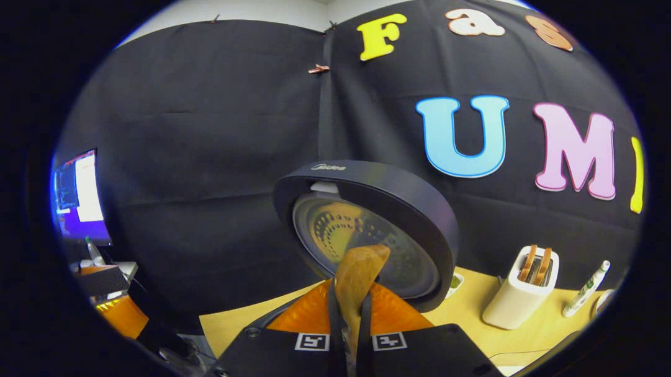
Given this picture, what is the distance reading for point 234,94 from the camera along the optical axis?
0.792m

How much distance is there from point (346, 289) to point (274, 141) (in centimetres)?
95.8

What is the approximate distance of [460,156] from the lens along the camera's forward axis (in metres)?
0.542

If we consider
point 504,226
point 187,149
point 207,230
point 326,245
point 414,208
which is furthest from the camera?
point 207,230

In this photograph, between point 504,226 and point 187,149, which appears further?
point 187,149

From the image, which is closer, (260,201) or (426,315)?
(426,315)

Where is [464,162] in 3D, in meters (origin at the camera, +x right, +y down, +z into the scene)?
(0.411, -0.097, 0.536)

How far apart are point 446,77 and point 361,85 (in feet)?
1.247

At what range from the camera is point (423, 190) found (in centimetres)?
13.1

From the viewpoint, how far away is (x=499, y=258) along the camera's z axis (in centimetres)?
46.0

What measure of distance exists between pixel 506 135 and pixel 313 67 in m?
1.054

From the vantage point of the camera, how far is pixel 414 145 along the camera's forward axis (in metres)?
0.664

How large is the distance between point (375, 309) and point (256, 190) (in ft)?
3.201

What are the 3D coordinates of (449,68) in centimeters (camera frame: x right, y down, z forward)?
(39.2, -49.2, 49.3)

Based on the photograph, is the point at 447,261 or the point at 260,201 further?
the point at 260,201

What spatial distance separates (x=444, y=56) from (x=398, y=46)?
222mm

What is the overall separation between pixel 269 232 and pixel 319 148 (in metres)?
0.584

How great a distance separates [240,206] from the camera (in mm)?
929

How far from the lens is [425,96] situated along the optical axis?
59.1 centimetres

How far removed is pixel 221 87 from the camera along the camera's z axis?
741mm

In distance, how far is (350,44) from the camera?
2.515ft

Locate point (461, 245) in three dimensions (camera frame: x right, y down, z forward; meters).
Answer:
(0.438, 0.229, 0.568)

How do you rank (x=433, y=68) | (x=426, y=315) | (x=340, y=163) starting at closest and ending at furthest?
(x=340, y=163), (x=426, y=315), (x=433, y=68)
